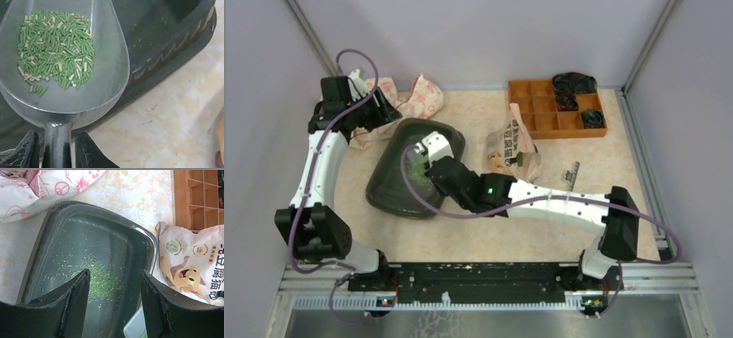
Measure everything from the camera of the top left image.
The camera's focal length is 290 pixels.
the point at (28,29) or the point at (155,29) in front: point at (28,29)
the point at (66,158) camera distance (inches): 4.6
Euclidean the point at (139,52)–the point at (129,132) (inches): 4.5
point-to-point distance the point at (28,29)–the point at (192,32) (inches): 8.0
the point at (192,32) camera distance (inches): 13.1
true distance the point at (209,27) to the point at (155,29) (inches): 3.5
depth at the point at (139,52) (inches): 16.6
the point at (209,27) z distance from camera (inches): 14.5
